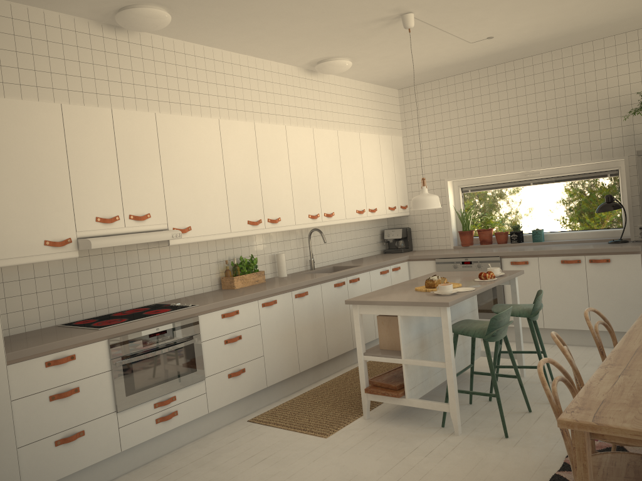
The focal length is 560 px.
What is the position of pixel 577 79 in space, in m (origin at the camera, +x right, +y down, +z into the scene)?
(2.55, -1.56, 5.51)

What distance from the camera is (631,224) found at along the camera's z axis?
5342mm

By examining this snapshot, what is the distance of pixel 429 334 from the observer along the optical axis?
159 inches

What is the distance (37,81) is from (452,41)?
3394mm

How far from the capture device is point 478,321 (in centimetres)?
378

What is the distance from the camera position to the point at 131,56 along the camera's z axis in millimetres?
3853

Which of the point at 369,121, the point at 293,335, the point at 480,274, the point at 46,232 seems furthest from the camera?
the point at 369,121

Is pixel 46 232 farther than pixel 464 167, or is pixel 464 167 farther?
pixel 464 167

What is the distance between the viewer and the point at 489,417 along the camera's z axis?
3765 mm

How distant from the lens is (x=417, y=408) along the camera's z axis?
408 cm

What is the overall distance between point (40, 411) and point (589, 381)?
8.94 feet

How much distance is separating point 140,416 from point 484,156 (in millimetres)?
4460

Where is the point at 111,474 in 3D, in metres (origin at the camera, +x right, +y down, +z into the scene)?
(-1.27, 1.45, 3.38)

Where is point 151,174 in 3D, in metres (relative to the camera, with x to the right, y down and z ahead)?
(-1.19, -0.44, 3.92)

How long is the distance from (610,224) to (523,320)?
133cm

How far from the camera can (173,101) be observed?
411 centimetres

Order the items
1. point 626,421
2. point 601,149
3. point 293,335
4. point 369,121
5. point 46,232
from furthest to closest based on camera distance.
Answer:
1. point 369,121
2. point 601,149
3. point 293,335
4. point 46,232
5. point 626,421

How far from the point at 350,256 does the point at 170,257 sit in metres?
2.46

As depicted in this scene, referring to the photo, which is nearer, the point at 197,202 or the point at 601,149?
the point at 197,202

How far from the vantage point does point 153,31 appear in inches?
156

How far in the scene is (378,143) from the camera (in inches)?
249

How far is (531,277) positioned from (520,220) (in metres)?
0.96

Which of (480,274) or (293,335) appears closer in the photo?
(480,274)
